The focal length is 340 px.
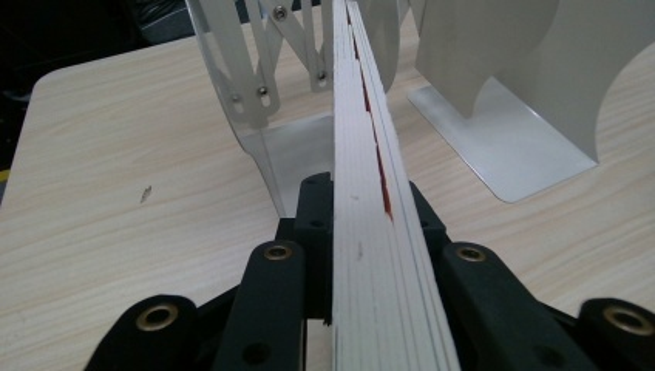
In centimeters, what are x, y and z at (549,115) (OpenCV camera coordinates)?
(18.1, -5.6, 26.8)

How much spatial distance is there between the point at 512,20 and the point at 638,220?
0.514 ft

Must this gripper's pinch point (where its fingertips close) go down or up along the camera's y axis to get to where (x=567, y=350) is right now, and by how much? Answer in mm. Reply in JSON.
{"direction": "down", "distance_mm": 18}

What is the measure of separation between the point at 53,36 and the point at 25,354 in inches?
58.26

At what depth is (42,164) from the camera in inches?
11.25

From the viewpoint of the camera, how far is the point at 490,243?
216 millimetres

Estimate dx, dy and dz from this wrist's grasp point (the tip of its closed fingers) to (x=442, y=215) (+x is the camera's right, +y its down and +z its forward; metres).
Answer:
(0.069, 0.015, 0.117)

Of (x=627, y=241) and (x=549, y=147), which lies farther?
(x=549, y=147)

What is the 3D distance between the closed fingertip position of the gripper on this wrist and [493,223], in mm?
152

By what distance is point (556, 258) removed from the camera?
207 mm

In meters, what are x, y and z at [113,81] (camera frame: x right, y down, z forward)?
(-0.225, -0.110, 0.352)

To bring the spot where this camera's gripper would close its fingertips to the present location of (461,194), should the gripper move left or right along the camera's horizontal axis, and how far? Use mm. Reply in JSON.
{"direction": "right", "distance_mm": 86}

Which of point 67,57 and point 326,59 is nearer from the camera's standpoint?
point 326,59

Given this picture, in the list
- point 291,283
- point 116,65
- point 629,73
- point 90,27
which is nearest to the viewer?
point 291,283

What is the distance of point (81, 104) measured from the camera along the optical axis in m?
0.33

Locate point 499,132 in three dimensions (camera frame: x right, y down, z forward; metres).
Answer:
(0.141, -0.043, 0.270)

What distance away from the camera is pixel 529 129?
0.885 feet

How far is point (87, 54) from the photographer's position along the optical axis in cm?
132.2

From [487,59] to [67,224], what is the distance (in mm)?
318

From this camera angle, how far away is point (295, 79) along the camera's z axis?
33.1 centimetres

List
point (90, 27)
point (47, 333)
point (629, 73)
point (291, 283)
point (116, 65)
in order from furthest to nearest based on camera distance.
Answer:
1. point (90, 27)
2. point (116, 65)
3. point (629, 73)
4. point (47, 333)
5. point (291, 283)

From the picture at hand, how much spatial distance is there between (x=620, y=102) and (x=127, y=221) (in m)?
0.41

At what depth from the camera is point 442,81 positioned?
0.871 ft

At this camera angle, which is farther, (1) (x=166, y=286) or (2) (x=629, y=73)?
(2) (x=629, y=73)

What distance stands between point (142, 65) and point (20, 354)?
289 millimetres

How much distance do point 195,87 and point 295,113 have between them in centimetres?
11.6

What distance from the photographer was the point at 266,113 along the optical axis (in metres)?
0.28
